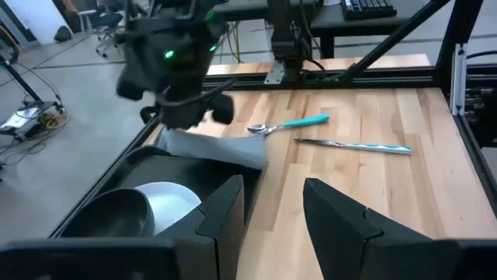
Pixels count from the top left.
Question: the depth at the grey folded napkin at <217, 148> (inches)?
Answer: 19.9 in.

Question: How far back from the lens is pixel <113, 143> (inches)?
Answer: Maybe 87.8 in.

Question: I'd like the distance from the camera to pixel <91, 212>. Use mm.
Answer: The depth is 433 mm.

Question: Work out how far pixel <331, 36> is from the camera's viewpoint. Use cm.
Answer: It's about 89.6 cm away.

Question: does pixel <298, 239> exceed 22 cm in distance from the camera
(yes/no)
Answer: yes

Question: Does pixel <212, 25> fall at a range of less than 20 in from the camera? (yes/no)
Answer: yes

